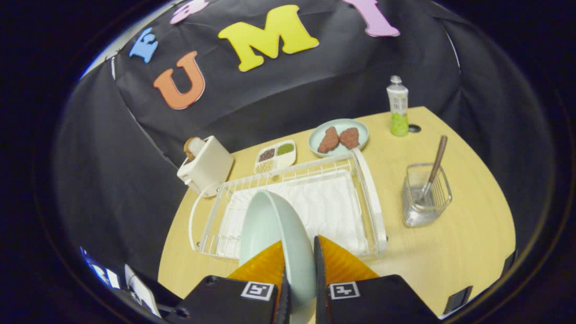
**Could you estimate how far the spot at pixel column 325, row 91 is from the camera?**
Estimated at 0.644 m.

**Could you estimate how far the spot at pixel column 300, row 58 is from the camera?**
Estimated at 0.545 m.

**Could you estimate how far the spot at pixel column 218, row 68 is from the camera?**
Estimated at 0.568 m.

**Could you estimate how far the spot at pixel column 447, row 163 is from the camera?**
Estimated at 0.297 m.

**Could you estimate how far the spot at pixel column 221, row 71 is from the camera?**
Estimated at 0.582 m.

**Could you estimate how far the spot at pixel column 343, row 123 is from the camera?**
Estimated at 0.587 m.

